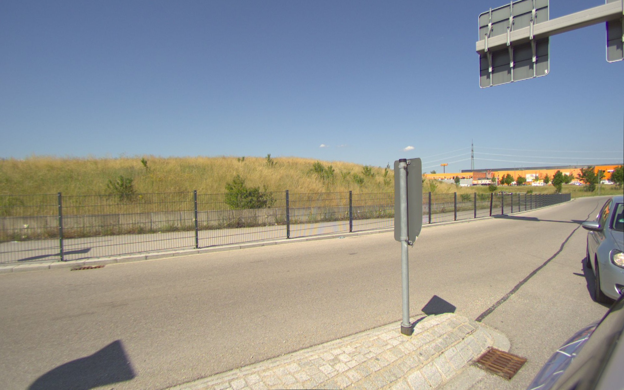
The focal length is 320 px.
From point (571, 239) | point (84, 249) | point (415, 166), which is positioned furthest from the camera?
point (571, 239)

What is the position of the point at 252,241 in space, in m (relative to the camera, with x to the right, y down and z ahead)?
(-1.44, 1.26, 8.35)

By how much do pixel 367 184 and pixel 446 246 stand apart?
72.3 feet

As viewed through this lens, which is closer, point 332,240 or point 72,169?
point 332,240

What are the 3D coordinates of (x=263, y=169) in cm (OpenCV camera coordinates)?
(-334, -159, 2437)

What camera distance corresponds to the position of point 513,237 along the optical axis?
1060cm

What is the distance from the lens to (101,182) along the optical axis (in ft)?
54.2

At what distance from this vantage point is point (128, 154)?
68.3 feet

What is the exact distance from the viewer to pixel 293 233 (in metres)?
10.9

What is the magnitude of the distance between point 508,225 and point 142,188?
17542 millimetres

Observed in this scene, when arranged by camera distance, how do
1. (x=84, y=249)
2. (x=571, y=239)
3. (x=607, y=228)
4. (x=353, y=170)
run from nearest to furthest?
(x=607, y=228) < (x=84, y=249) < (x=571, y=239) < (x=353, y=170)

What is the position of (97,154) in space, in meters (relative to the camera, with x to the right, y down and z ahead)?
(-14.68, -2.44, 22.46)

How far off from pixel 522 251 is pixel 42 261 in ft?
35.0

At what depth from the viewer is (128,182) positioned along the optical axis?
1500 cm

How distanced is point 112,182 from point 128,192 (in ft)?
2.60

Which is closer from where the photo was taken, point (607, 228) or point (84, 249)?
point (607, 228)

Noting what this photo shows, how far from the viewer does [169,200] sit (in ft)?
53.3

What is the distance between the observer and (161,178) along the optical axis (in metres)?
17.9

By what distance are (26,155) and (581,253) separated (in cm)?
2883

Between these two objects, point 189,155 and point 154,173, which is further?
point 189,155

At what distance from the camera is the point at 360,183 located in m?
29.2

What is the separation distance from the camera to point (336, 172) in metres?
30.5

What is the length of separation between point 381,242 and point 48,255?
26.3ft
